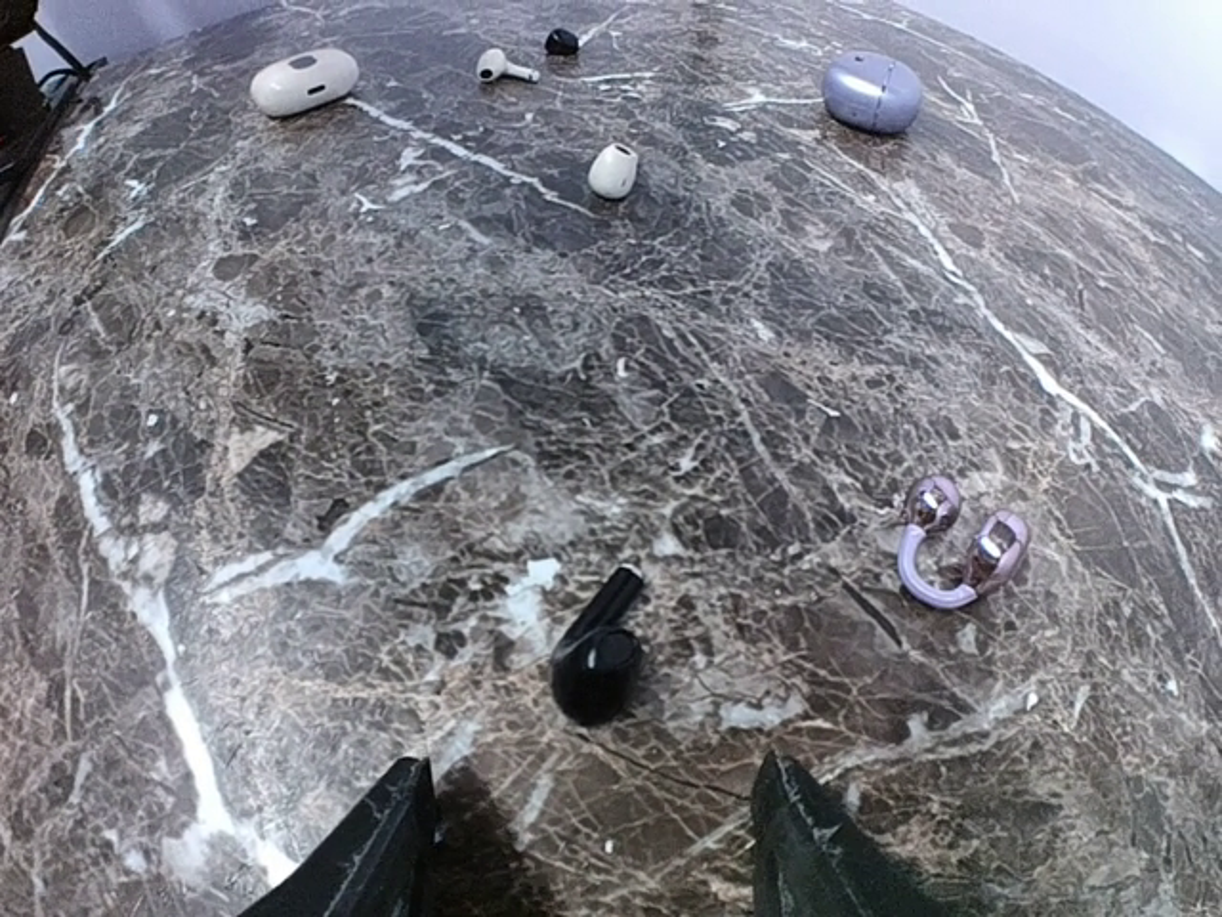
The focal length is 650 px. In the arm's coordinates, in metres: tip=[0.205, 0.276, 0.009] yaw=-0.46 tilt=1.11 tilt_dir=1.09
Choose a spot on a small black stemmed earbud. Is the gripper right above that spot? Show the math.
Small black stemmed earbud: pixel (598, 660)
Spot straight below the gripper: (594, 797)
Error right in the image ≈ 0.000 m
Error up in the image ≈ 0.020 m
Image right, in the arm's axes = (cos(yaw), sin(yaw)) = (cos(-0.46), sin(-0.46)) = (0.896, -0.444)
Image up, in the arm's axes = (-sin(yaw), cos(yaw)) = (0.444, 0.896)
Move = error right × image right + error up × image up = 0.000 × (0.896, -0.444) + 0.020 × (0.444, 0.896) = (0.009, 0.018) m
New position = tip + move = (0.205, 0.276) + (0.009, 0.018) = (0.214, 0.294) m
Length of the move = √(0.009² + 0.018²) = 0.02012 m
Lined up (within 0.02 m)? 0.02012 ≥ 0.02, so no
